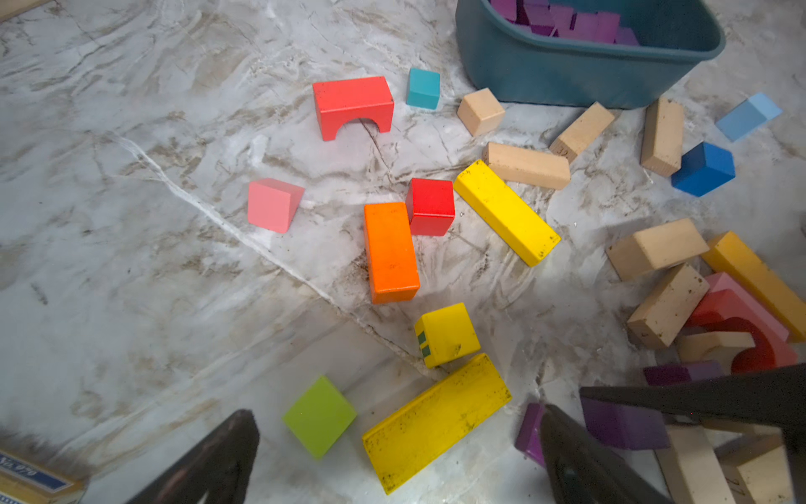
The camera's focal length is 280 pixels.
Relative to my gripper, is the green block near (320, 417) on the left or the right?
Left.
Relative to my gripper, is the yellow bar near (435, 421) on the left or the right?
Right.
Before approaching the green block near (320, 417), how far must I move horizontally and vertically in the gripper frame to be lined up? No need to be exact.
Left 4 centimetres; down 5 centimetres.
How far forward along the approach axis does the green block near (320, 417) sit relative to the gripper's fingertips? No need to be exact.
4 centimetres.
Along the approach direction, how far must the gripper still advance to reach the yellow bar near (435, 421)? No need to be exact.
4 centimetres.
